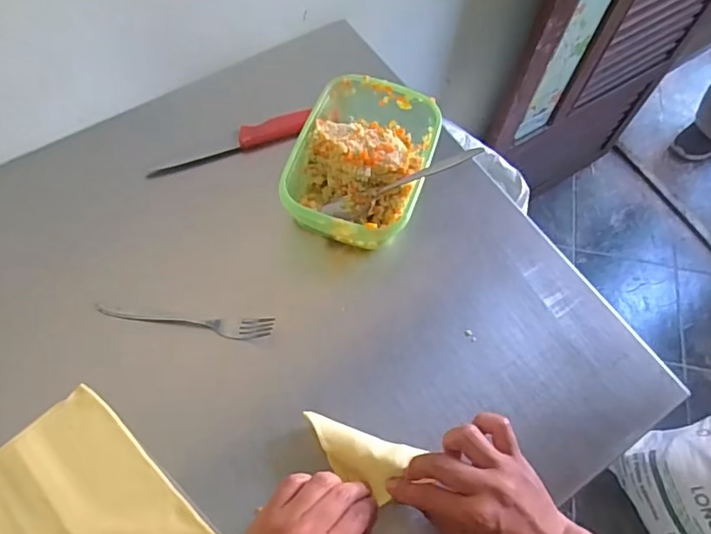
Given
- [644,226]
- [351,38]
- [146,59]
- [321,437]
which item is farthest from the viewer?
[644,226]

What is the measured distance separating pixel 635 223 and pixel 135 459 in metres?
1.64

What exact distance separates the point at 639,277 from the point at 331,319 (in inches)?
53.76

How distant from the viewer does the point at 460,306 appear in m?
0.56

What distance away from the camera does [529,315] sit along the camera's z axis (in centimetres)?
55.9

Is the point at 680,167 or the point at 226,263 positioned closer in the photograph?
the point at 226,263

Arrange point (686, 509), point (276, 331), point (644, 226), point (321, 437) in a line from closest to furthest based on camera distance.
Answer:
point (321, 437) < point (276, 331) < point (686, 509) < point (644, 226)

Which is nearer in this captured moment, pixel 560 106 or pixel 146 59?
pixel 146 59

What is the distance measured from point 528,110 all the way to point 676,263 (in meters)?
0.86

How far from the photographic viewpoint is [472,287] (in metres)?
0.57

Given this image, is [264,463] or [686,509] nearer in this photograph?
[264,463]

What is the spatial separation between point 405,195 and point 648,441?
1.09m

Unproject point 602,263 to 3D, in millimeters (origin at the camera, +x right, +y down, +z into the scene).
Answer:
(727, -11, 1628)

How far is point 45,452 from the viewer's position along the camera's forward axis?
0.47 metres

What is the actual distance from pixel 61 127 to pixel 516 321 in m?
0.53

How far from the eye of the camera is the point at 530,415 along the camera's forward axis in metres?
0.51

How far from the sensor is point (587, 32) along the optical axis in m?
1.01

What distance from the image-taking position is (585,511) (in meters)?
1.34

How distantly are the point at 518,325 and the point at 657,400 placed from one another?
0.484ft

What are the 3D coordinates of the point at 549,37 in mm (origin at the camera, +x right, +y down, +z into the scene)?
(325, -386, 933)

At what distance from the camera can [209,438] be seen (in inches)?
19.19

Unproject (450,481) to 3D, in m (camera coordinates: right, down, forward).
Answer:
(0.072, 0.162, 0.417)

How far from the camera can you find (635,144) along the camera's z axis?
1.84 m
